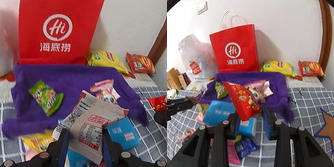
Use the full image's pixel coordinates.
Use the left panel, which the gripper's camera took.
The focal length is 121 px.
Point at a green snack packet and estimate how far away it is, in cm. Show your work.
Location: (47, 100)
Edges: (37, 81), (58, 109)
Apparent span = sqrt((58 - 37)^2 + (109 - 81)^2) = 35 px
Actual span ≈ 8.1 cm
Depth = focal length * actual span / apparent span = 121 * 8.1 / 35 = 28.0 cm
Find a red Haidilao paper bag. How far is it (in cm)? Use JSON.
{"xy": [59, 28], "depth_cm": 29.2}
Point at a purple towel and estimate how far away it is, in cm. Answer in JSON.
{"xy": [70, 81], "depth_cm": 37.5}
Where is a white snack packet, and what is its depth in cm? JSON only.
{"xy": [92, 124], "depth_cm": 11.7}
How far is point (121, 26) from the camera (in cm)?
45.4
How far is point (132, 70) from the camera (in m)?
0.538
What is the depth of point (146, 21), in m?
0.450
